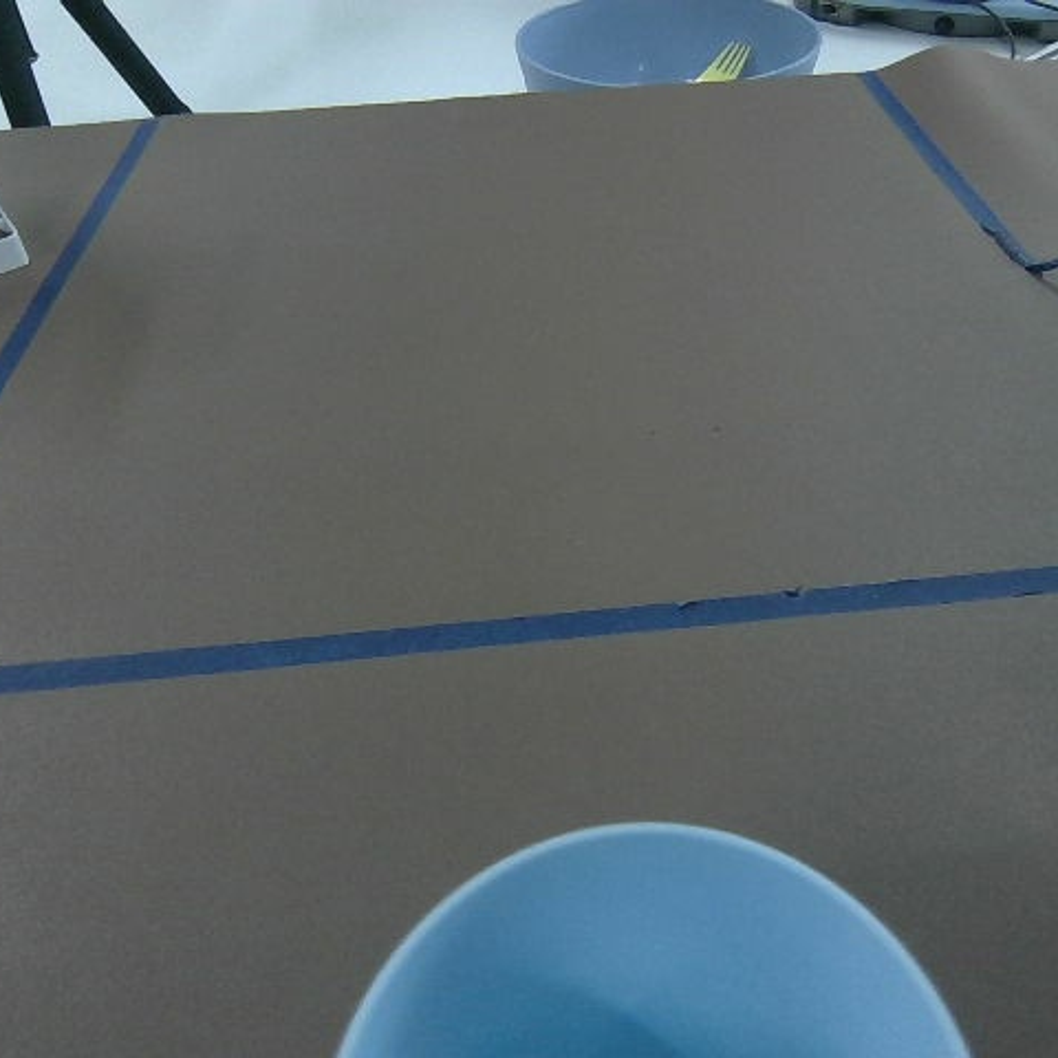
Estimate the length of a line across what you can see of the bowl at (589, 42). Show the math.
Actual size ≈ 19.6 cm
Edges: (516, 45), (818, 45)
Apparent size = 818 − 516 = 302 px
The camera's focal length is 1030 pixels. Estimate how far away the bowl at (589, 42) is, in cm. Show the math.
Depth = focal length × actual size ÷ apparent size = 1030 × 19.6 ÷ 302 = 66.8 cm
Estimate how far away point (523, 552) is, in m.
0.305
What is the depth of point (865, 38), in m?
0.922
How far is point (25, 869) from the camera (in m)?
0.234
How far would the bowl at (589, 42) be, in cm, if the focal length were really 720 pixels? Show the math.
Depth = focal length × actual size ÷ apparent size = 720 × 19.6 ÷ 302 = 46.7 cm
